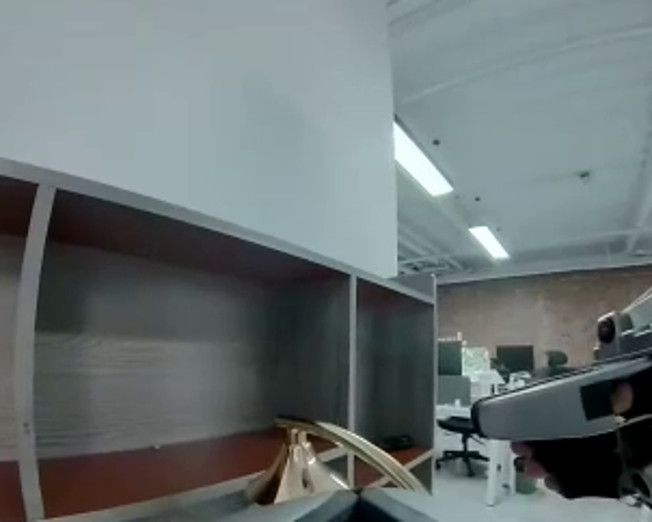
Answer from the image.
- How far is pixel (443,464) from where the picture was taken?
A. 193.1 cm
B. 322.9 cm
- B. 322.9 cm
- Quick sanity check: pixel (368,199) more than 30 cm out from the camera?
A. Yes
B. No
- A. Yes
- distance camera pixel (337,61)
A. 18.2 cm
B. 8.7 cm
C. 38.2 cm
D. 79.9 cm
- D. 79.9 cm
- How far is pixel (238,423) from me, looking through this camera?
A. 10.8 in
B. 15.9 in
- B. 15.9 in
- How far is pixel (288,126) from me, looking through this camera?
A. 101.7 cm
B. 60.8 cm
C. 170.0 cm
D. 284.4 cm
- B. 60.8 cm
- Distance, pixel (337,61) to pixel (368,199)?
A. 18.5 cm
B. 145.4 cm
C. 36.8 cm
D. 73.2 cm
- C. 36.8 cm
